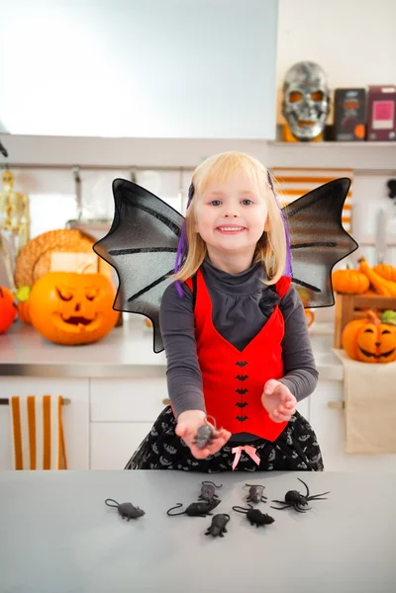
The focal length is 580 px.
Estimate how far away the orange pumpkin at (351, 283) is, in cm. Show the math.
Opposite edges: (332, 281), (369, 281)
Physical size ≈ 10.9 cm
Size in pixels = 369 - 332 = 37 px
Depth = focal length × physical size / size in pixels = 580 × 10.9 / 37 = 170.9 cm
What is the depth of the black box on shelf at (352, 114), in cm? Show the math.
Opposite edges: (350, 88), (349, 141)
Physical size ≈ 17.4 cm
Size in pixels = √((350 - 349)² + (141 - 88)²) = 53 px
Depth = focal length × physical size / size in pixels = 580 × 17.4 / 53 = 190.4 cm
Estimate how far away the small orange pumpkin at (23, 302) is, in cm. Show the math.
Opposite edges: (22, 285), (23, 322)
Physical size ≈ 12.6 cm
Size in pixels = √((23 - 22)² + (322 - 285)²) = 37 px
Depth = focal length × physical size / size in pixels = 580 × 12.6 / 37 = 197.5 cm
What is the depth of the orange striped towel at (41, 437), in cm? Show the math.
Opposite edges: (38, 396), (38, 469)
Physical size ≈ 19.6 cm
Size in pixels = 469 - 396 = 73 px
Depth = focal length × physical size / size in pixels = 580 × 19.6 / 73 = 155.7 cm
